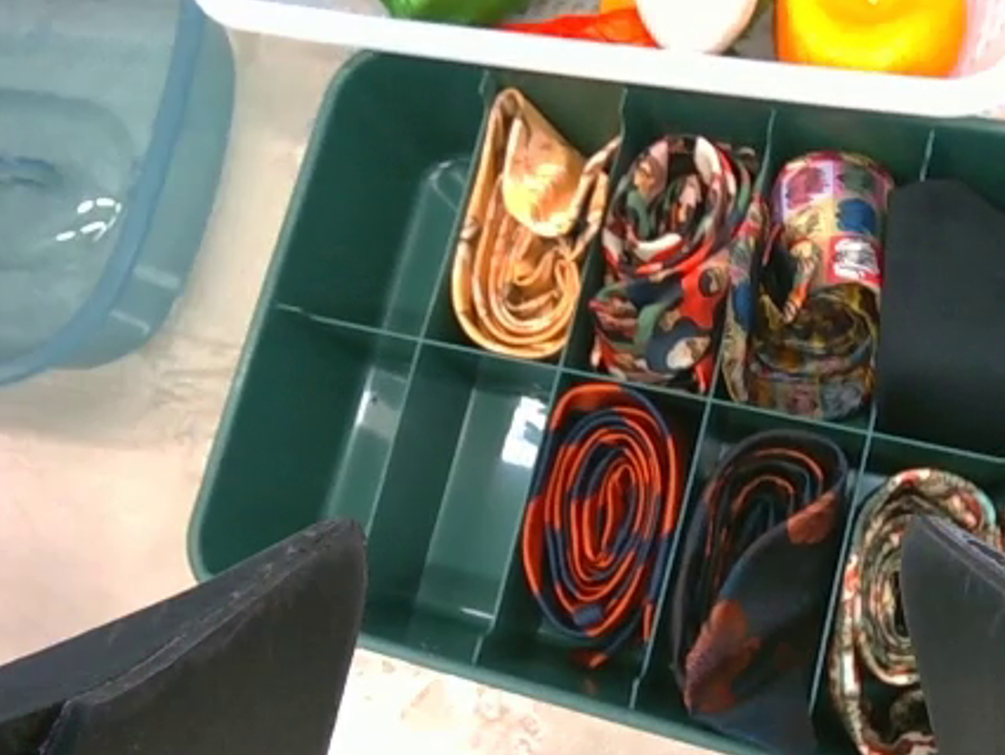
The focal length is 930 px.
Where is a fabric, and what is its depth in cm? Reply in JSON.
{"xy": [756, 562], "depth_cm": 32.3}
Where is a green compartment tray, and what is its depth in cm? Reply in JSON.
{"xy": [369, 416], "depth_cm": 43.4}
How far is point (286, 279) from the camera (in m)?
0.37
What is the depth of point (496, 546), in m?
0.42
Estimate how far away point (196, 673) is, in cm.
9.2
